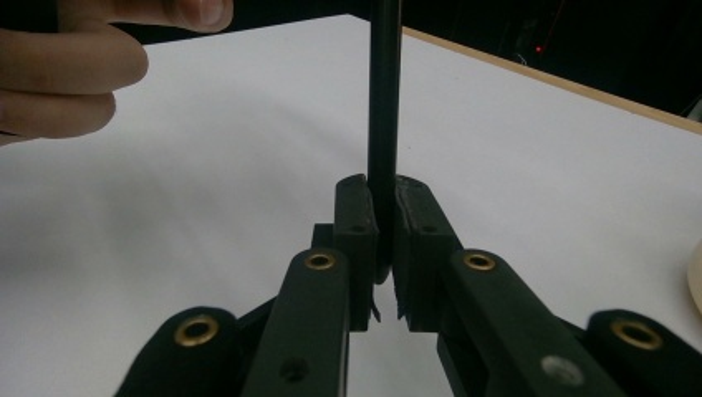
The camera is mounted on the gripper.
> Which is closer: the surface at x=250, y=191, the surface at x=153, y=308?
The surface at x=153, y=308 is closest.
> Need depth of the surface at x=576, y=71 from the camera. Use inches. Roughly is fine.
Approximately 60 inches.
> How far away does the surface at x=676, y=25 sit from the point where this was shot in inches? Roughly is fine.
Approximately 50 inches.
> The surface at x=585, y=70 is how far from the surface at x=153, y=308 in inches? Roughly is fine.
Roughly 71 inches in a straight line.
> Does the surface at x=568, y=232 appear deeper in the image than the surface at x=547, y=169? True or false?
False.
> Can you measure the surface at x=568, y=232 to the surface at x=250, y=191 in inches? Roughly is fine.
Close to 7 inches.
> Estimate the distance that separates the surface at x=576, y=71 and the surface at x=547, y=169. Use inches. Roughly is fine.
Approximately 63 inches.
